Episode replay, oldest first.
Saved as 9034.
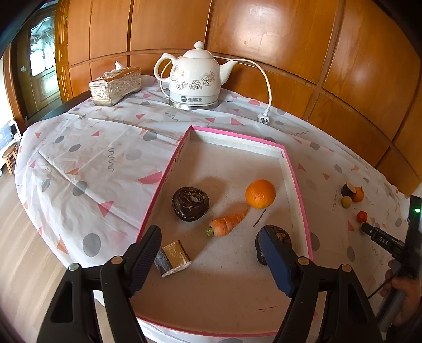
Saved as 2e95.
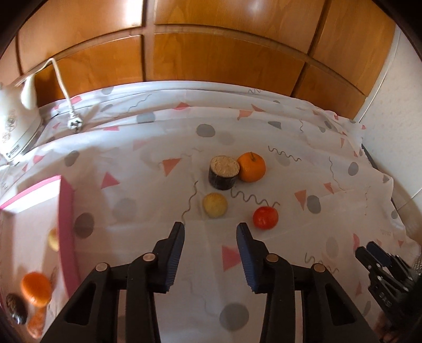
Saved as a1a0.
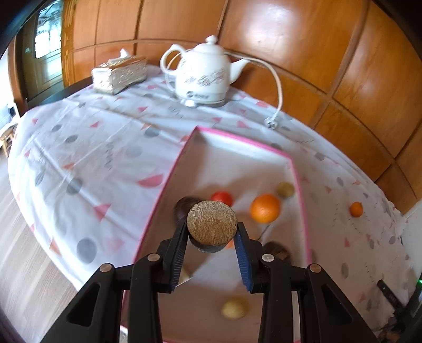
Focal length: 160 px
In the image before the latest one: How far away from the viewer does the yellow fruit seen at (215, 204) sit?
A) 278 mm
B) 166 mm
B
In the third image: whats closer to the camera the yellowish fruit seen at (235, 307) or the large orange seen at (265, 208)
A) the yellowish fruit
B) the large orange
A
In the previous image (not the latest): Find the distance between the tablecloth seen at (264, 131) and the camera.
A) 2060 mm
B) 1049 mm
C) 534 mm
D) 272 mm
D
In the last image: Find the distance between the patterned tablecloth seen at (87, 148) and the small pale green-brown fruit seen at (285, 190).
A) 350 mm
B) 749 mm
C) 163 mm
A
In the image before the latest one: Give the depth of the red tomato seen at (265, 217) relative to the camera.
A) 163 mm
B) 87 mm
A
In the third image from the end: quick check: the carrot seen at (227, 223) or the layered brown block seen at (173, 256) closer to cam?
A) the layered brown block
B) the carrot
A
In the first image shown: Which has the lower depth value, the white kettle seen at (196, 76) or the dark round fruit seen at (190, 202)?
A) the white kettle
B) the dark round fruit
B
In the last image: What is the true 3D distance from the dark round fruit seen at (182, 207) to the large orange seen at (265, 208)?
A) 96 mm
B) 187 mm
A
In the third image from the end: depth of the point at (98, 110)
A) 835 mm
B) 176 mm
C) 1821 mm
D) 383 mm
D
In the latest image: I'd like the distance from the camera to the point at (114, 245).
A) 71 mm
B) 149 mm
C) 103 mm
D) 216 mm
B
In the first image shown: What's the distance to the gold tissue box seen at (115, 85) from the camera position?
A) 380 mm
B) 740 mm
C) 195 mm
A
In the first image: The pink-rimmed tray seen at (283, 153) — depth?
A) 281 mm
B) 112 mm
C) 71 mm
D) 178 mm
A
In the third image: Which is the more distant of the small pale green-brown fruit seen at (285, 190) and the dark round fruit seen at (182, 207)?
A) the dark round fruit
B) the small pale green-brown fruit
B
